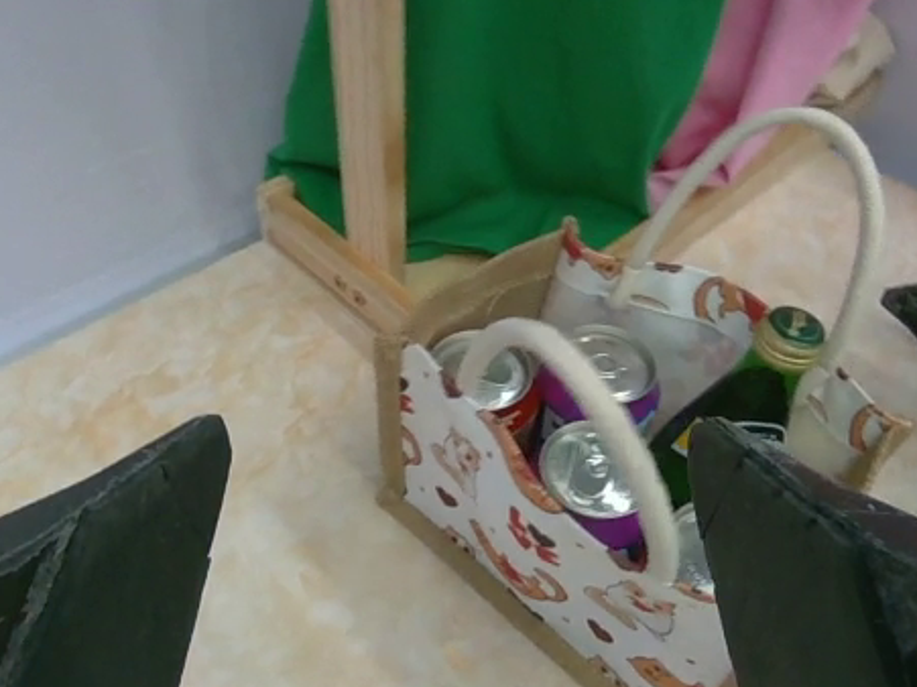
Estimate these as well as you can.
* **hand lateral shift for the purple can seen at (580, 476):** Right by 5.6 centimetres
* **hand lateral shift for the red can seen at (509, 395):** Right by 2.5 centimetres
* **hand lateral shift for the green Perrier bottle:** Right by 13.4 centimetres
* **forward gap from the jaw tips along the tool axis to the red can seen at (509, 395):** 15.1 centimetres
